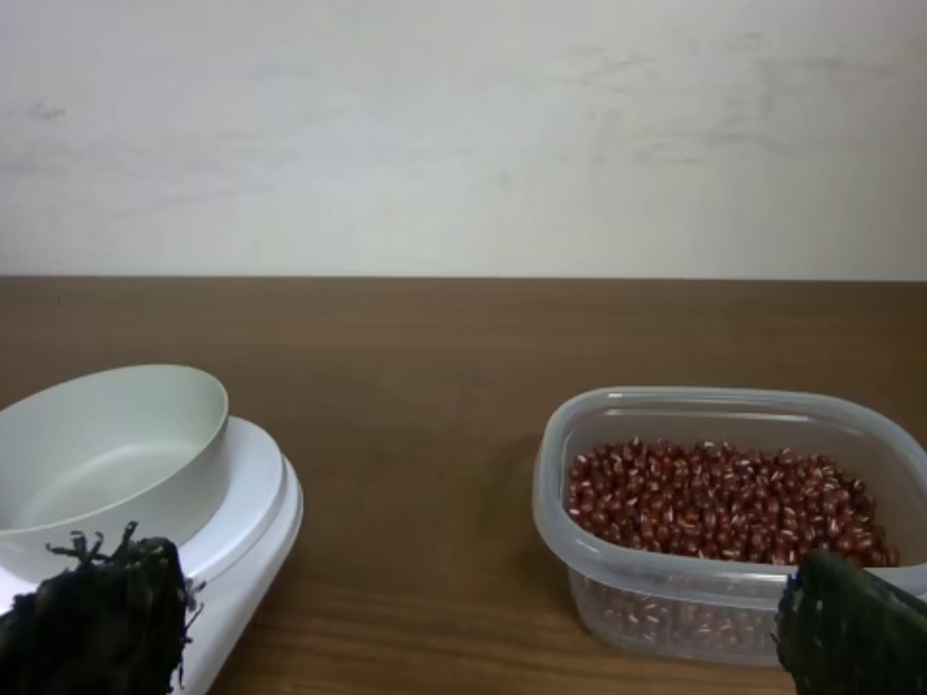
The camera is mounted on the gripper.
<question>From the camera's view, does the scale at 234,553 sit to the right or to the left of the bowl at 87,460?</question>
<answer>right</answer>
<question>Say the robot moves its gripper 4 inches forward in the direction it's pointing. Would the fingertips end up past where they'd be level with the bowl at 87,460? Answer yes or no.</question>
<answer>No.</answer>
